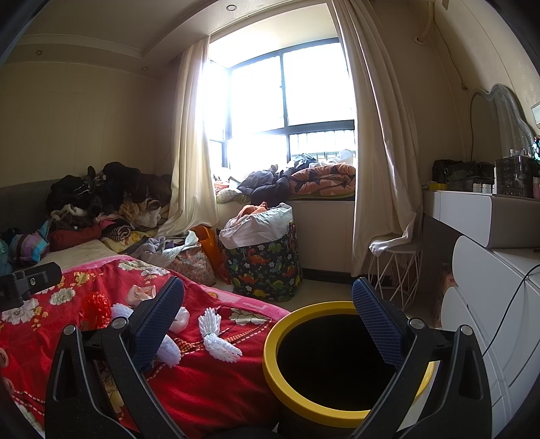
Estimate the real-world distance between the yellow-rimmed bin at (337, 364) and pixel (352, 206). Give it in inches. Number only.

47.0

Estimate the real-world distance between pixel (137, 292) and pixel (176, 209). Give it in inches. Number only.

62.6

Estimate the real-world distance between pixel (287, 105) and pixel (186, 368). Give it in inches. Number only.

100.9

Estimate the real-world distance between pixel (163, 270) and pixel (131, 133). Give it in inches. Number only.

97.4

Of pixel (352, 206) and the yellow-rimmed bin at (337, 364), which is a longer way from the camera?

pixel (352, 206)

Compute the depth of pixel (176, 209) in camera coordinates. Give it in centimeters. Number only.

181.6

